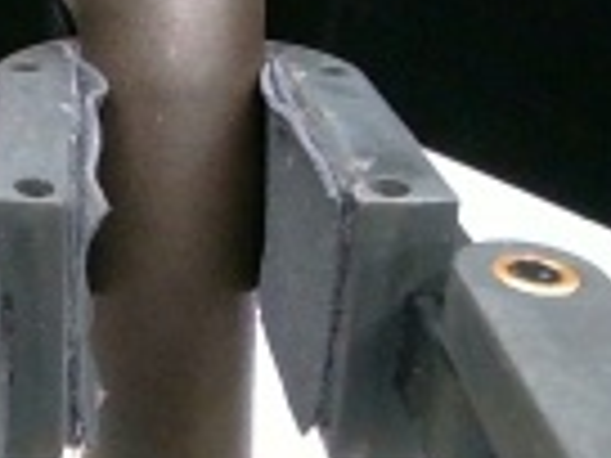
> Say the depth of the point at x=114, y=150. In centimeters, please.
Approximately 9.9 cm
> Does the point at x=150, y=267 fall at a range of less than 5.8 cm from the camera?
No
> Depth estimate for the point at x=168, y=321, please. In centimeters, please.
Approximately 10.2 cm
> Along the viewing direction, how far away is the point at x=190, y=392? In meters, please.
Approximately 0.105 m
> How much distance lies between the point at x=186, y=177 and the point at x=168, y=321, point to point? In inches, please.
Approximately 0.6 in
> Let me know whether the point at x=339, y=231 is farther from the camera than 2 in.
Yes
